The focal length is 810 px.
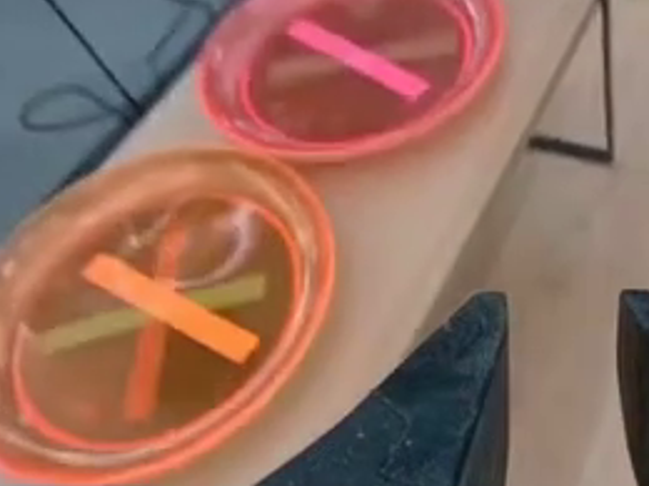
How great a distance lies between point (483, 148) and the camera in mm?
363

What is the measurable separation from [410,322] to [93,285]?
0.142m

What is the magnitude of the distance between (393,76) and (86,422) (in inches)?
8.05

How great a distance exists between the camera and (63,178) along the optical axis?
1.858 m

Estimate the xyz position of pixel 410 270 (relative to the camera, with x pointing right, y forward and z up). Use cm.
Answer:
(3.6, 33.8, -1.1)

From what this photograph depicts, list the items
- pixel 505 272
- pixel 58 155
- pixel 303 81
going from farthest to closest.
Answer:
1. pixel 58 155
2. pixel 505 272
3. pixel 303 81

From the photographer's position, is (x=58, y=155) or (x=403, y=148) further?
(x=58, y=155)

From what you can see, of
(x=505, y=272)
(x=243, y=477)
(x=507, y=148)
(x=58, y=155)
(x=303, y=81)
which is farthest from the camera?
(x=58, y=155)

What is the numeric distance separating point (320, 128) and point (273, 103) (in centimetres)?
3.4

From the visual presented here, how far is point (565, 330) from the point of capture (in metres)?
0.457

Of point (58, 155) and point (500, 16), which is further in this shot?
point (58, 155)

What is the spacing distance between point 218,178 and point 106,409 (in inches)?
4.38

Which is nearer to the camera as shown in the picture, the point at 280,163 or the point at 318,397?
the point at 318,397

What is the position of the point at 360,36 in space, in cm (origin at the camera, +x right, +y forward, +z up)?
(2.0, 42.7, 11.0)

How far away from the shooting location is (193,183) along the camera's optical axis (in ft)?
1.281

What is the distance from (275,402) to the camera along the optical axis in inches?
12.66

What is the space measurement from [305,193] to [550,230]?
20.0 centimetres

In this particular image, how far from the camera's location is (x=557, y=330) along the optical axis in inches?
18.08

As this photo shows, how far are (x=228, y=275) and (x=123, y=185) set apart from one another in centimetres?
7.1

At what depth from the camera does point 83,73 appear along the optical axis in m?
2.071

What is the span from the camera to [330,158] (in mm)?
374

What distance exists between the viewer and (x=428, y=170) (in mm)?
365

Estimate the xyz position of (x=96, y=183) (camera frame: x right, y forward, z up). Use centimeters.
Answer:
(-10.1, 39.6, 2.8)
